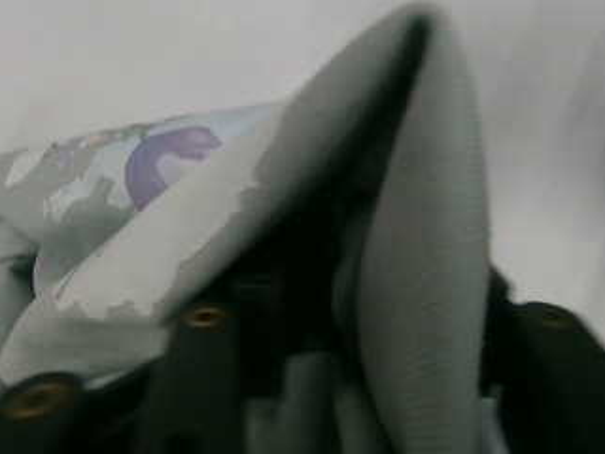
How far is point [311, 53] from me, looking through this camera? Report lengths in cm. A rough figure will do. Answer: about 23 cm
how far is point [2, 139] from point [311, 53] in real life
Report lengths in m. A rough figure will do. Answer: about 0.17 m
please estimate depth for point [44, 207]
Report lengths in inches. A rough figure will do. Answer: about 7 in
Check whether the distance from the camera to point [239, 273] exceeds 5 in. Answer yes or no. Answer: no
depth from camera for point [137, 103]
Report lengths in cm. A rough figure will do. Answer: about 22 cm
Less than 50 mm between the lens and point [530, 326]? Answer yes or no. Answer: no
